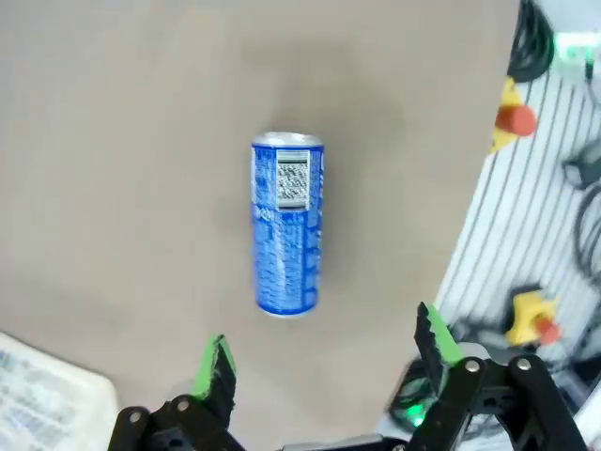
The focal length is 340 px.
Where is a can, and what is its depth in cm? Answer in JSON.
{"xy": [286, 168], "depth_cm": 21.9}
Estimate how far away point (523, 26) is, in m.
0.322
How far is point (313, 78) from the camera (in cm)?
24.7
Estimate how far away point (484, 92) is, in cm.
25.3
